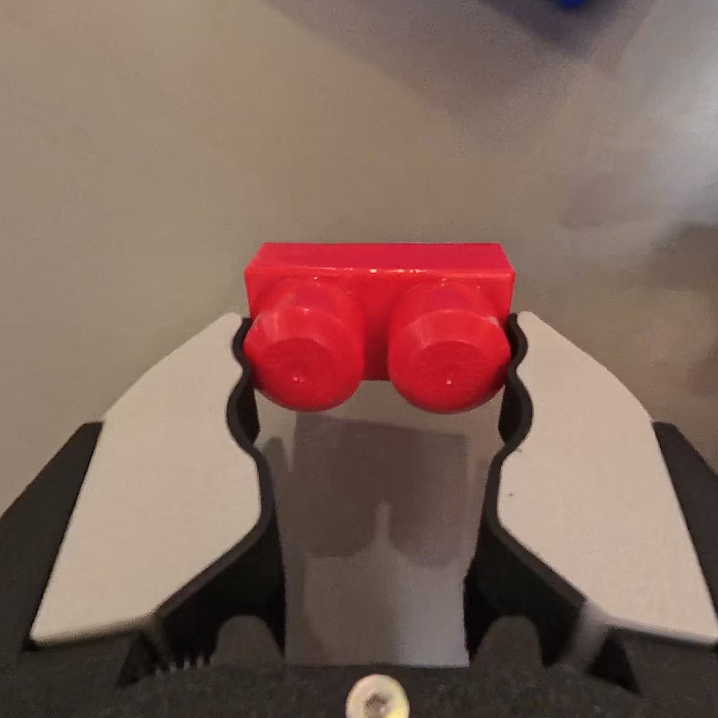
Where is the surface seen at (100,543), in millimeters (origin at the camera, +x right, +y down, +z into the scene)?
(-35, 25, 71)

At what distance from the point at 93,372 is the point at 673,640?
0.613ft

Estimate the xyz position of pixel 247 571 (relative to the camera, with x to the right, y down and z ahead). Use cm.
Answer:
(-1.5, 2.9, 7.0)

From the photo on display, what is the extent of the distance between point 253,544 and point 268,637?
1.4 centimetres

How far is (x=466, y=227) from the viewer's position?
231 millimetres

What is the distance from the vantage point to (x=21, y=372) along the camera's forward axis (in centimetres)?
18.5

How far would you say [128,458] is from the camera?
3.32 inches

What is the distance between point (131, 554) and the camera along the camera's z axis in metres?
0.069

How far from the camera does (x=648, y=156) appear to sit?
261 millimetres

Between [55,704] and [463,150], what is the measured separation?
0.816 feet

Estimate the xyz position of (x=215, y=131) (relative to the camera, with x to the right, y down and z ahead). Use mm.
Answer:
(-63, -100, 229)

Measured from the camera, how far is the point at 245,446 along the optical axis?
0.088 metres

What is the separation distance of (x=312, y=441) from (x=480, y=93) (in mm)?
197

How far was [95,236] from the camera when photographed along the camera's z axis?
0.205 m

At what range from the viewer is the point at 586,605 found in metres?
0.061

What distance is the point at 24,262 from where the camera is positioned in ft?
0.649
